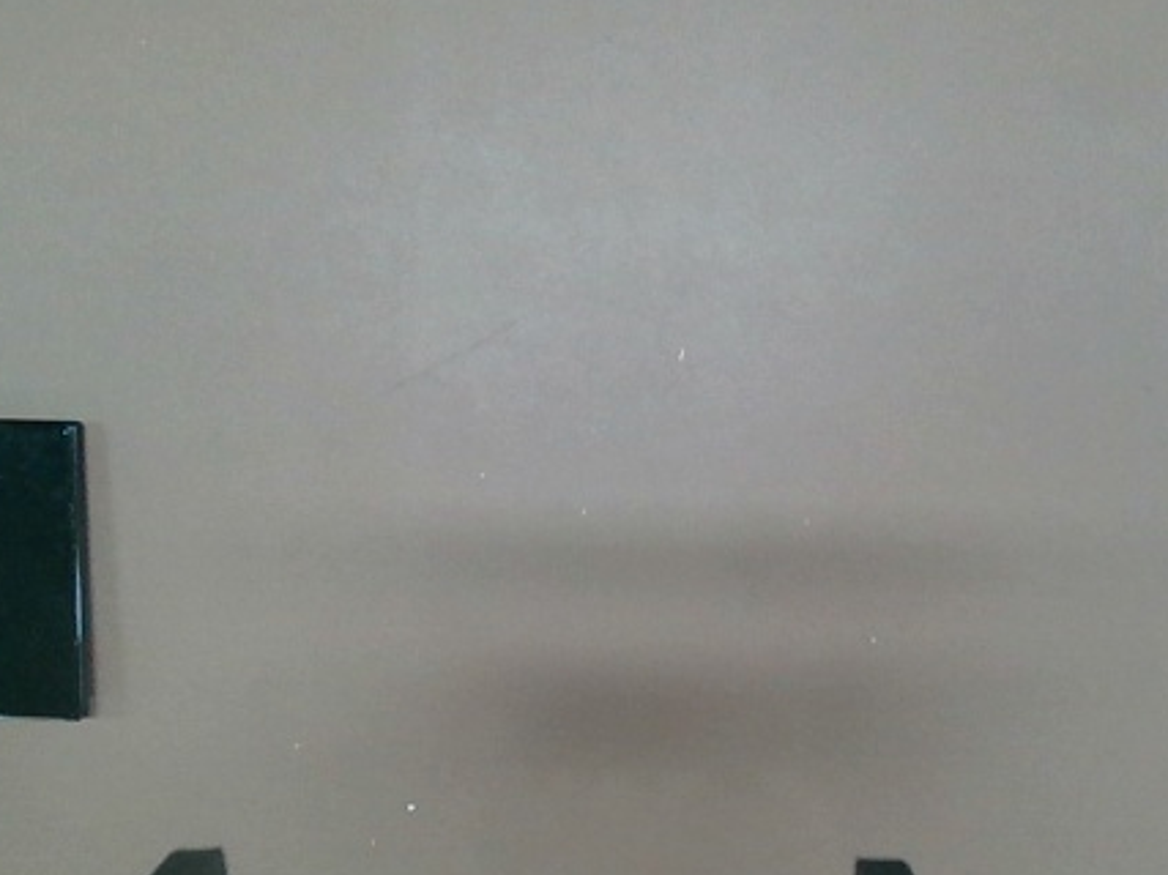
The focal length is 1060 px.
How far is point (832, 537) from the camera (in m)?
0.54
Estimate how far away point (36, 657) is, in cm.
55.1
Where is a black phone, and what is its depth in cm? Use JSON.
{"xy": [9, 471], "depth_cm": 53.9}
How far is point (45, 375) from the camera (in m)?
0.54
